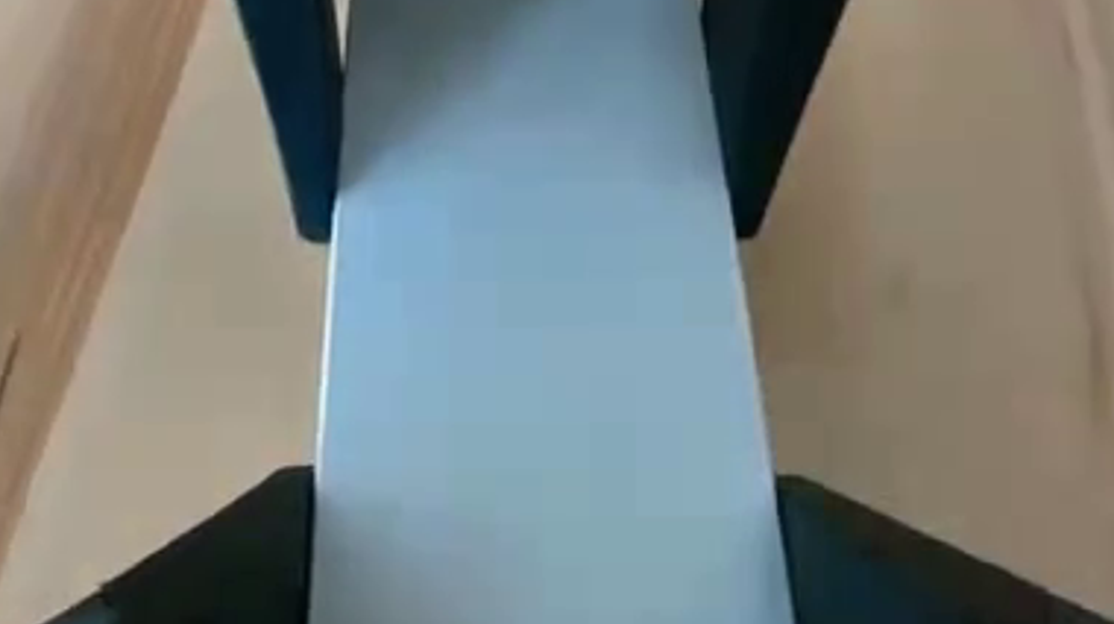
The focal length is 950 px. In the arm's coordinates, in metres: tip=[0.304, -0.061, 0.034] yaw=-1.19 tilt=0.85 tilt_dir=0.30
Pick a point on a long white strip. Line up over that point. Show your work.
Long white strip: pixel (549, 555)
Going straight down, the gripper lands at: (544, 513)
Error right in the picture ≈ -0.001 m
Error up in the picture ≈ -0.007 m
Picture right, in the arm's axes = (cos(yaw), sin(yaw)) = (cos(-1.19), sin(-1.19)) = (0.372, -0.928)
Picture up, in the arm's axes = (-sin(yaw), cos(yaw)) = (0.928, 0.372)
Move = error right * picture right + error up * picture up = -0.001 * (0.372, -0.928) + (-0.007) * (0.928, 0.372) = (-0.007, -0.002) m
New position = tip + move = (0.304, -0.061) + (-0.007, -0.002) = (0.297, -0.063) m
Distance to move = sqrt((-0.007)^2 + (-0.002)^2) = 0.007 m
Lined up already (within 0.02 m)? 0.007 < 0.02, so yes
